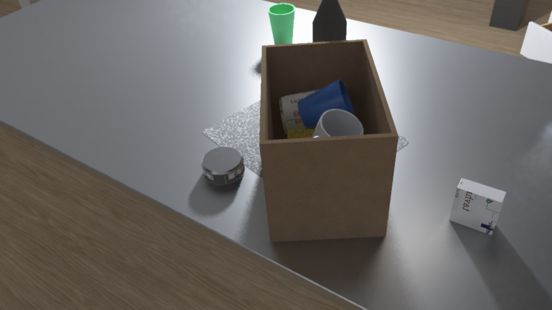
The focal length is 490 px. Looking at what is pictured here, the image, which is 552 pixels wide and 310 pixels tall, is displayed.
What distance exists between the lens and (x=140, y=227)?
6.067 ft

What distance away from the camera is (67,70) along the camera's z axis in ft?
4.454

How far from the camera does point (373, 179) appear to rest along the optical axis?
750 millimetres

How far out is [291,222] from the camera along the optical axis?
2.668 ft

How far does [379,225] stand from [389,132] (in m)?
0.182

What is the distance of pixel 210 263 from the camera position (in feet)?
5.572

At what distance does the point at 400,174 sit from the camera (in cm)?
95.4

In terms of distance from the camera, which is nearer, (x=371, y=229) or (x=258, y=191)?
(x=371, y=229)

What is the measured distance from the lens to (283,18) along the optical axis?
130.4 centimetres

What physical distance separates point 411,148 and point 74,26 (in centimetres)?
116.8

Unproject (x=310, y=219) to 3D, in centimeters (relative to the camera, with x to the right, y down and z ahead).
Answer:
(5.7, 10.7, 80.8)

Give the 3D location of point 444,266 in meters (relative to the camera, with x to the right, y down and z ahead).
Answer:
(0.272, 0.180, 0.784)

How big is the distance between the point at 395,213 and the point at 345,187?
166 mm

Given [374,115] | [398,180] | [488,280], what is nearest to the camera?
[488,280]

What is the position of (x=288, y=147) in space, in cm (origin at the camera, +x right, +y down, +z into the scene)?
(1.7, -1.1, 70.7)

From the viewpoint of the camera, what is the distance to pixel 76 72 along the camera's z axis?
1.344 metres

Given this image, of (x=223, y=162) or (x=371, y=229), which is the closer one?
(x=371, y=229)

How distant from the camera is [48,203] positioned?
6.500ft

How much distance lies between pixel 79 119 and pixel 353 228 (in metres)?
0.727

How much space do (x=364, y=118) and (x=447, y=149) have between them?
196 mm

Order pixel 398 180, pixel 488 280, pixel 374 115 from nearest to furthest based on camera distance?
pixel 488 280 → pixel 374 115 → pixel 398 180

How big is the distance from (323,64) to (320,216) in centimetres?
31.5

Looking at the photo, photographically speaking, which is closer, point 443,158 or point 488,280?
point 488,280
